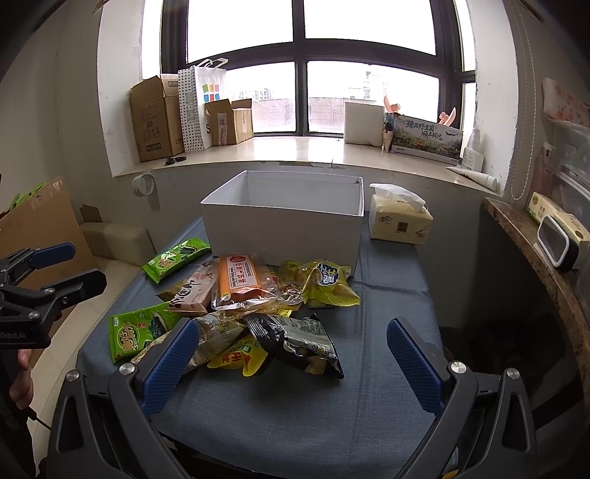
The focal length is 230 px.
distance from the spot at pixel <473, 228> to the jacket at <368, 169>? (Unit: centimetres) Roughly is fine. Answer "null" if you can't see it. null
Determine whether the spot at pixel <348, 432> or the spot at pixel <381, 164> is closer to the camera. Of the spot at pixel <348, 432> and the spot at pixel <381, 164>, the lower depth value goes to the spot at pixel <348, 432>.
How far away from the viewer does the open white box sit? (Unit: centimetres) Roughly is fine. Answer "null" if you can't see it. The photo places the open white box at a depth of 36 centimetres.
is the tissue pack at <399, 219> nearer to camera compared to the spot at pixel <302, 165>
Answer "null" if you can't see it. Yes
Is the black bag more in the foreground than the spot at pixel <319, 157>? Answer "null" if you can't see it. Yes
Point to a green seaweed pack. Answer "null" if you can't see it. <133, 335>
